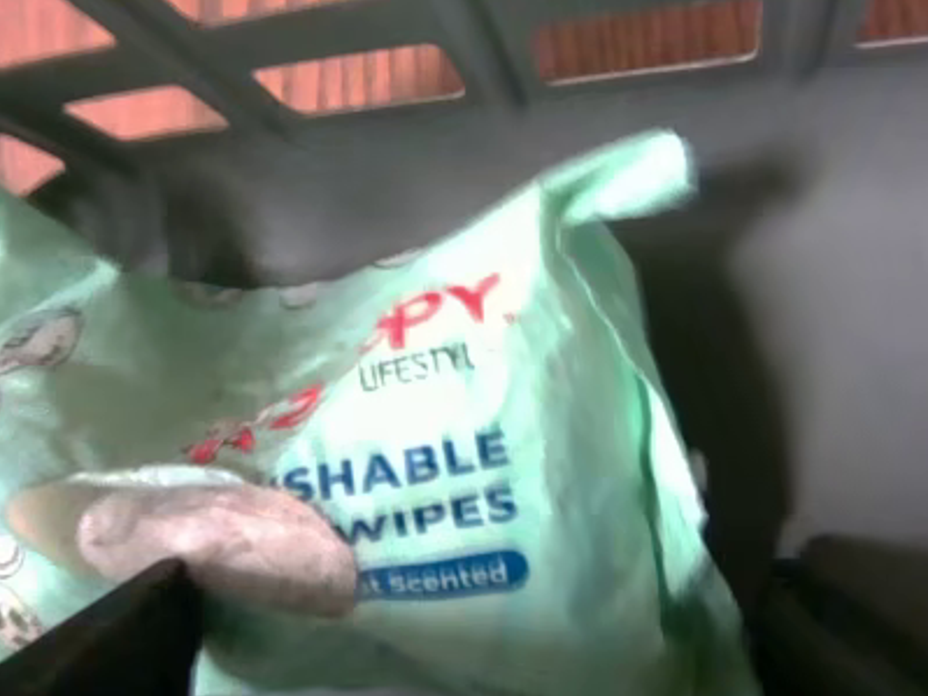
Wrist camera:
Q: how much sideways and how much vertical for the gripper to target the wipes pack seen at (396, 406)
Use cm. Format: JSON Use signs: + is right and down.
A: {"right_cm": -0.7, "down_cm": -3.0}
